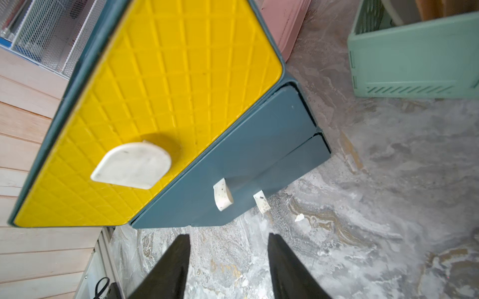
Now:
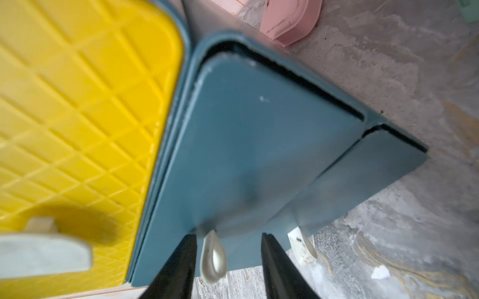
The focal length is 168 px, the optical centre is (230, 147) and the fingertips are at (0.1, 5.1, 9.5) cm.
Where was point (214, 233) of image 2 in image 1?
[224, 181]
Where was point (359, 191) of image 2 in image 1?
[297, 171]
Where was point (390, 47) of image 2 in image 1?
[323, 95]
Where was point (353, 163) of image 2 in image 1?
[304, 150]
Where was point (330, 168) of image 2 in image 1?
[294, 151]
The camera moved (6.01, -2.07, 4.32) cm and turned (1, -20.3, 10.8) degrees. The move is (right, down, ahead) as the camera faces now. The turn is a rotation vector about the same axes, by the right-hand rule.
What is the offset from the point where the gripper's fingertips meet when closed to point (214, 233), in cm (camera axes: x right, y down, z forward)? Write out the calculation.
Match in image 1: (224, 181)
Lens distortion: small
With the camera's turn undone = (224, 181) rotated by (-1, 20.3, -10.8) degrees = (293, 181)
Shift in x = 293 - 214 = 79 px
Pixels from centre = 293 - 230 = 63 px
Depth = (focal length * move right - pixels from centre * move ahead) / shift = (168 * 6.01 - 63 * 4.32) / 79 = (1009.68 - 272.16) / 79 = 737.52 / 79 = 9.3 cm
Right of the camera: about -0.8 cm
Down from the camera: about 4.5 cm
Offset = (right, down, depth) - fingertips = (-0.8, 4.5, 9.3) - (0.1, 5.1, 9.5) = (-0.9, -0.6, -0.2) cm
Would the fingertips close on that exact spot? yes
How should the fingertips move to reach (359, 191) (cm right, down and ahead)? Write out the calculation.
Match in image 1: (297, 171)
Lens distortion: small
With the camera's turn undone = (297, 171) rotated by (-1, 20.3, -10.8) degrees = (386, 158)
Shift in y = 158 - 191 = -33 px
Pixels from centre = 158 - 147 = 11 px
Depth = (focal length * move down - pixels from centre * move ahead) / shift = (168 * (-2.07) - 11 * 4.32) / (-33) = (-347.76 - 47.52) / (-33) = -395.28 / (-33) = 12.0 cm
Right of the camera: about 9.3 cm
Down from the camera: about 3.0 cm
Offset = (right, down, depth) - fingertips = (9.3, 3.0, 12.0) - (0.1, 5.1, 9.5) = (9.2, -2.1, 2.5) cm
Would the fingertips close on that exact spot? no
